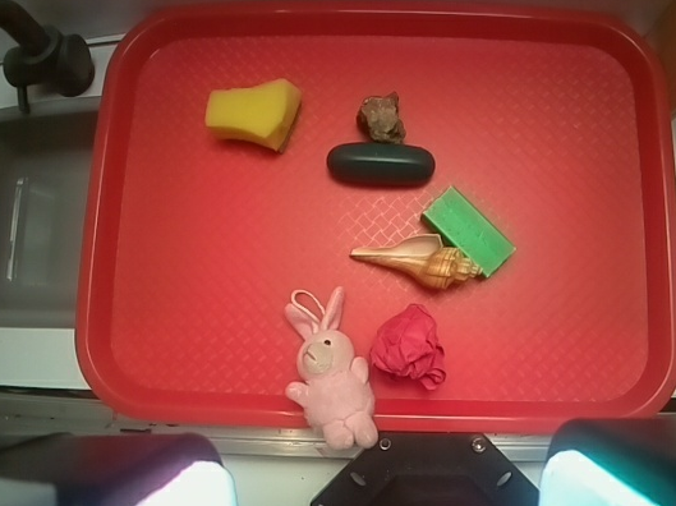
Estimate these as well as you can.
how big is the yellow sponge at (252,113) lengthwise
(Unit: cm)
I make the yellow sponge at (252,113) about 6.0 cm.
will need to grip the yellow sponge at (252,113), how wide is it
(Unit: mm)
Close to 39 mm.
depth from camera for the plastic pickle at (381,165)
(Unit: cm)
Roughly 28.3 cm.
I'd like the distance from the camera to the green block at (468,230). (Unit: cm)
I'd estimate 28.0 cm.
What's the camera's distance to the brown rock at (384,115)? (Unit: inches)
10.9 in.
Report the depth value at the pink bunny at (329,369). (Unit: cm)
26.0 cm from the camera.
